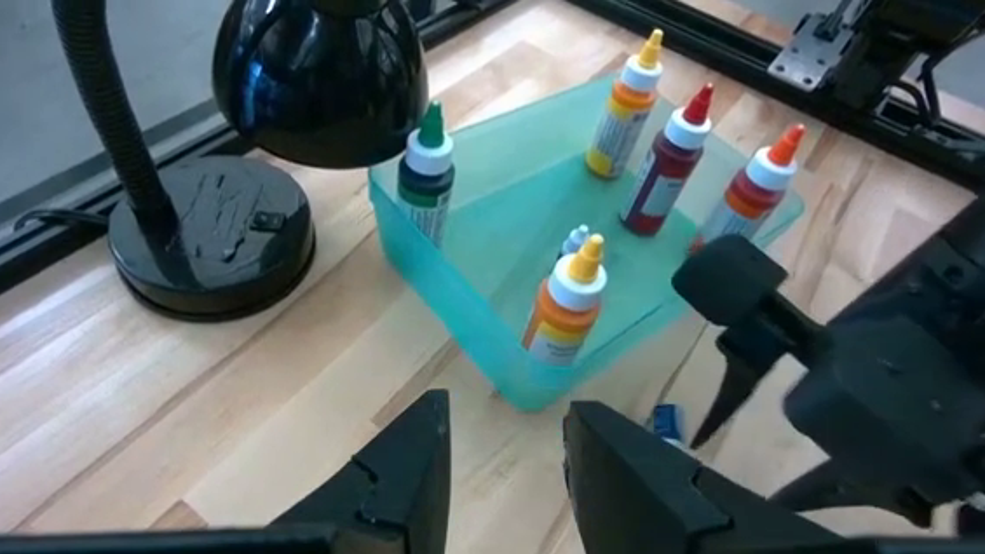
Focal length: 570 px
- If the goal is to get the bottle at (673, 155) farther from the photo's vertical midline, should I tap its right or left side?
- Left.
- To hold on to the lamp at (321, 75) for as long as possible while panning, which way should the camera go, left or right?
- Left.
- Is it true or false that the green cap at (433, 133) lies on the side of the bottle at (673, 155) opposite the right?
- True.
